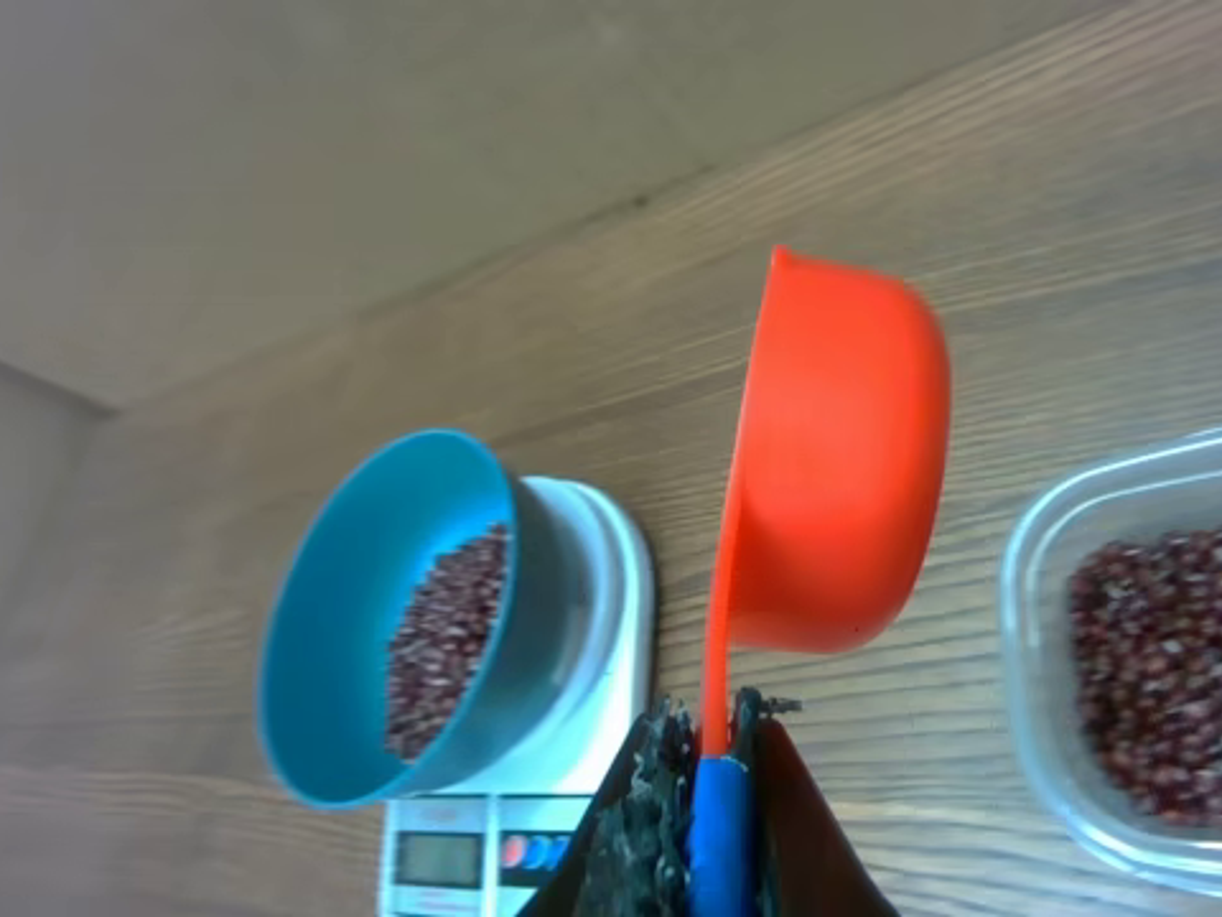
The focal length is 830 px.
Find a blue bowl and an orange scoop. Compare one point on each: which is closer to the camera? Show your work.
Blue bowl: pixel (426, 495), depth ~ 42.8 cm
Orange scoop: pixel (846, 403), depth ~ 10.8 cm
Comparison: 10.8 < 42.8
Answer: orange scoop
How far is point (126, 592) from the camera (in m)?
0.745
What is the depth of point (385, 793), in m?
0.313
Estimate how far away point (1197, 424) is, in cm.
31.0
